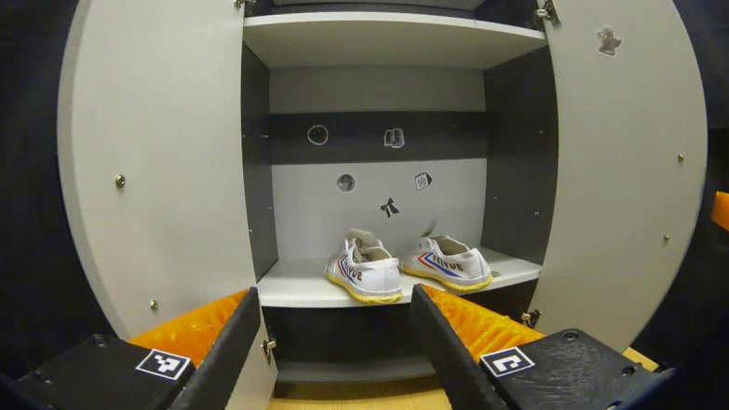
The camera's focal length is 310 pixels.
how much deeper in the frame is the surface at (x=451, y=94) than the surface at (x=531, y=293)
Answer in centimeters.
14.6 cm.
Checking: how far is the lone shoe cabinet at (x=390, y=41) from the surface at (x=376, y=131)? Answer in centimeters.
23.4 cm.
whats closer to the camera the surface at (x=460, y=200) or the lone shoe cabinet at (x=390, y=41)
The lone shoe cabinet at (x=390, y=41).
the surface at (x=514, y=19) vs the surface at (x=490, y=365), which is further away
The surface at (x=514, y=19).
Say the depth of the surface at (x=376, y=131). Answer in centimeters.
61.0 cm.
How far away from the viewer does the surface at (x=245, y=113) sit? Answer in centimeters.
39.8 cm.
